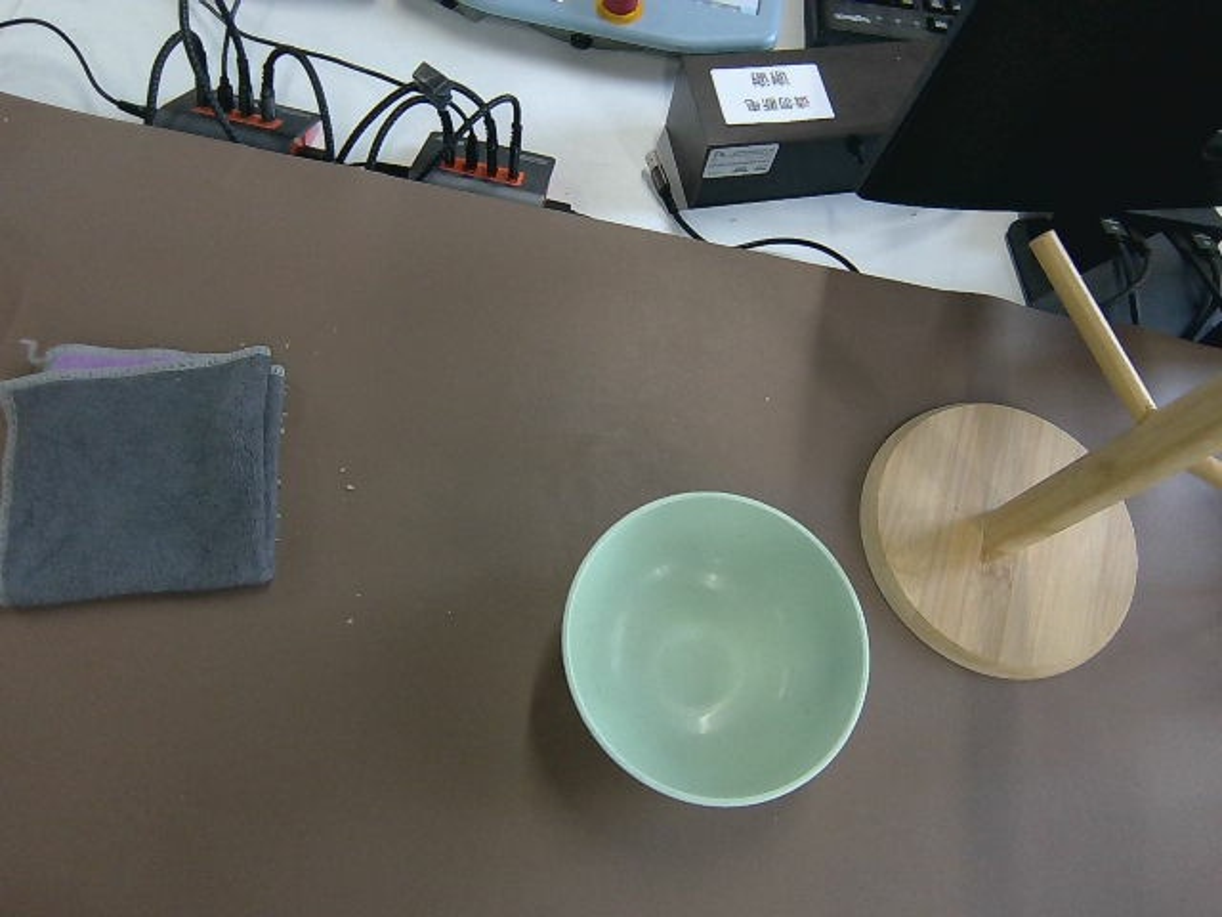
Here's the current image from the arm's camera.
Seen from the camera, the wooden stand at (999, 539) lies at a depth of 45.0 centimetres.
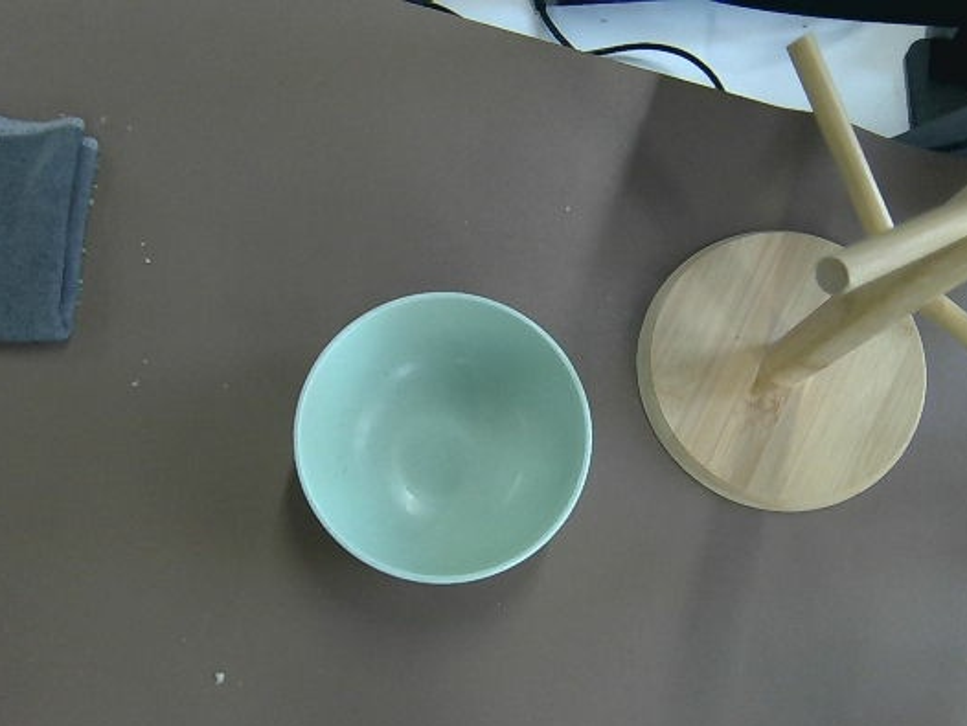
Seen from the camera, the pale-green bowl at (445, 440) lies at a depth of 42.9 centimetres.
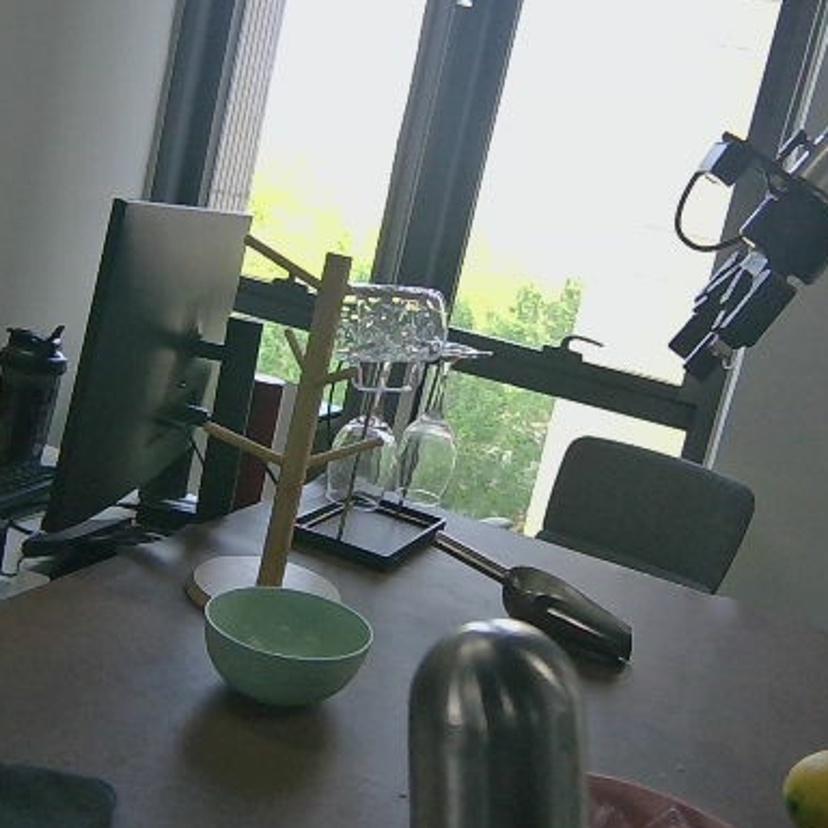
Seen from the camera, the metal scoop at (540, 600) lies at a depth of 102.0 centimetres.
